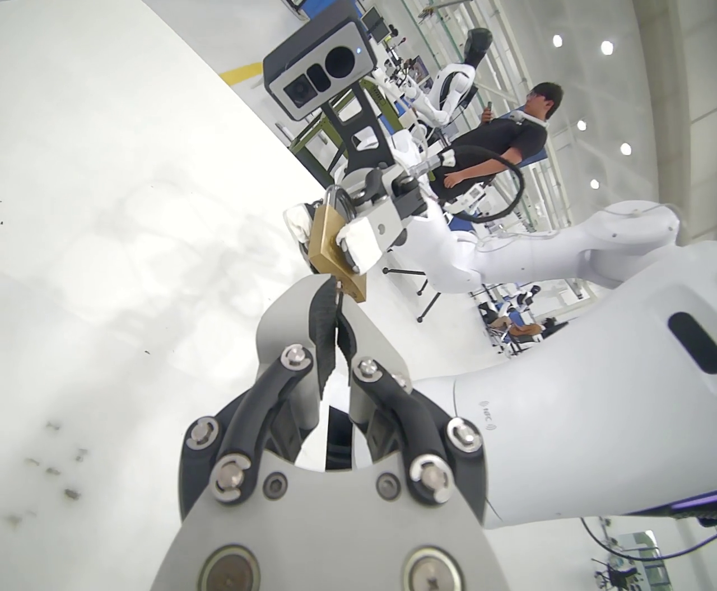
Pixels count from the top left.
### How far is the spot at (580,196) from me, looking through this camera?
190.6 in.

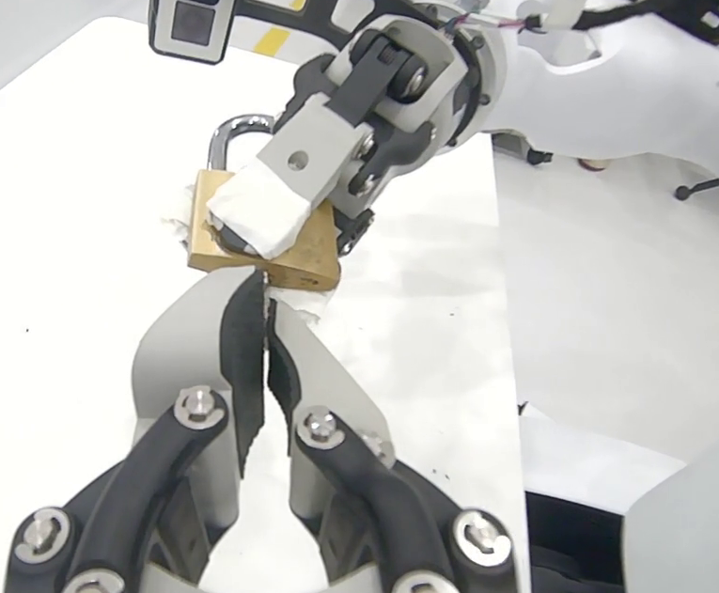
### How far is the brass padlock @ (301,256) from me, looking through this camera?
5.1 in.

